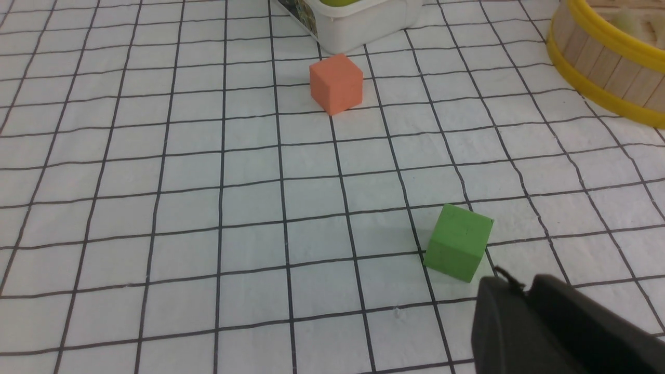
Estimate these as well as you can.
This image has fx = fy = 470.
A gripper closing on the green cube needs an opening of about 0.03 meters.
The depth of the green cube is 0.30 meters.
